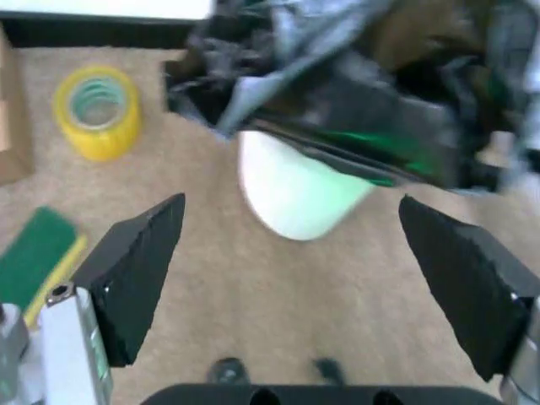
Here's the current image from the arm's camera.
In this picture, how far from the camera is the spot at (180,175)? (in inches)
About 19 in.

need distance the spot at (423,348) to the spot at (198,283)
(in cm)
About 38 cm.

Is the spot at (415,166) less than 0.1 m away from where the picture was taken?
No.

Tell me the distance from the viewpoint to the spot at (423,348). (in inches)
About 18 in.

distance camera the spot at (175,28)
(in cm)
About 53 cm.

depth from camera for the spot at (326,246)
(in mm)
About 493 mm.

